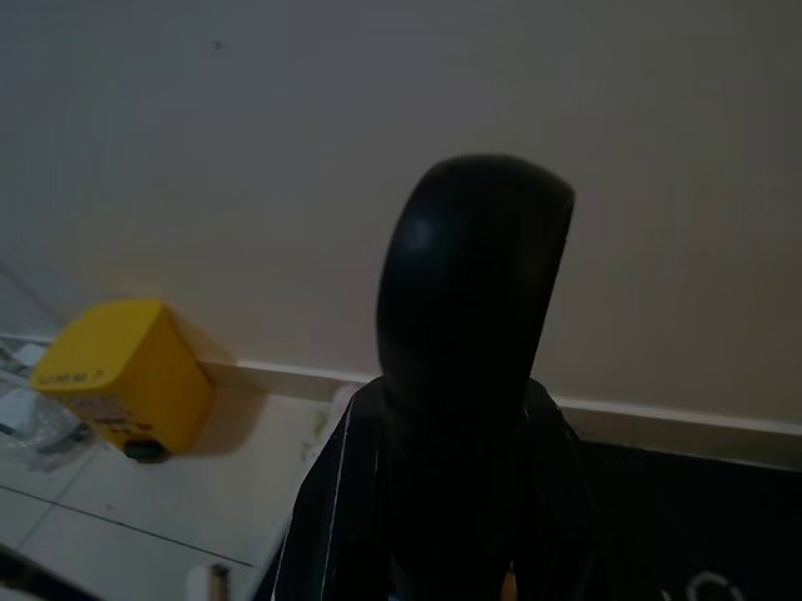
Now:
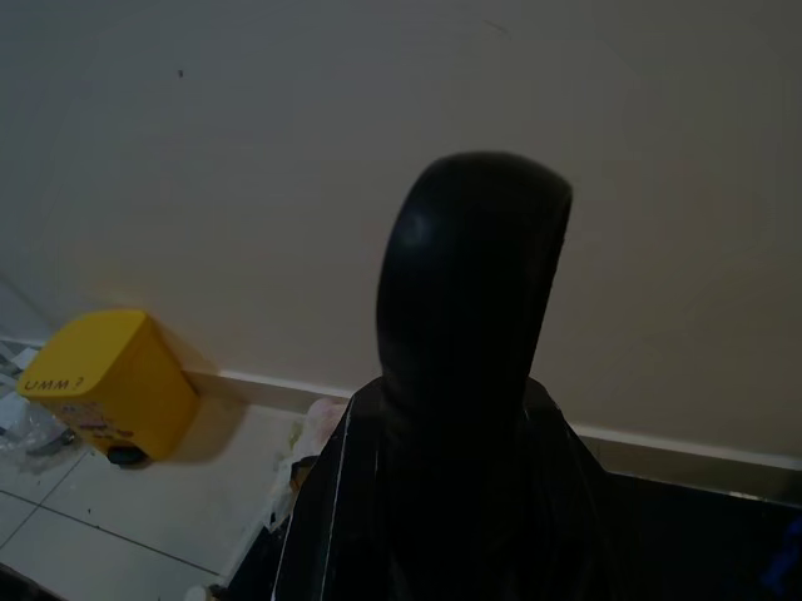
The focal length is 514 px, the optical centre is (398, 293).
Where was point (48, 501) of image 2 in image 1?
[63, 499]
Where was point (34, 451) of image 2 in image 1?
[45, 448]
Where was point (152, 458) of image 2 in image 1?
[170, 452]
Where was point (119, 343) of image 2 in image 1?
[136, 334]
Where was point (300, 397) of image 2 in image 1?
[323, 385]
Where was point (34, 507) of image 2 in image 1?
[49, 505]
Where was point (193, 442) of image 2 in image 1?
[212, 434]
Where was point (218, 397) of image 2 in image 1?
[235, 388]
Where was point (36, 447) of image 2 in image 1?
[48, 444]
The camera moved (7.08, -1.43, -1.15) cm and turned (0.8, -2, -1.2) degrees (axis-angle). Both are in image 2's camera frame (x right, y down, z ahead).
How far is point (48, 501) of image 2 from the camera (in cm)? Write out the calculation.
Same point in image 1: (63, 499)
Lens distortion: small
Without the rotation = (63, 499) rotated by (-0.8, 2, 1.2) degrees = (82, 496)
Parallax in x = 82 - 48 = 34 px
Pixels from centre = 82 - 398 = -316 px
Depth = (focal length · move right - pixels from centre · move ahead) / parallax = (514 · 7.08 - (-316) · (-1.15)) / 34 = (3639.12 - 363.4) / 34 = 3275.72 / 34 = 96.3 cm
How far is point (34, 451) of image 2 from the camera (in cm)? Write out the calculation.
Same point in image 1: (45, 448)
Lens distortion: small
Without the rotation = (45, 448) rotated by (-0.8, 2, 1.2) degrees = (66, 445)
Parallax in x = 66 - 34 = 32 px
Pixels from centre = 66 - 398 = -332 px
Depth = (focal length · move right - pixels from centre · move ahead) / parallax = (514 · 7.08 - (-332) · (-1.15)) / 32 = (3639.12 - 381.8) / 32 = 3257.32 / 32 = 101.8 cm
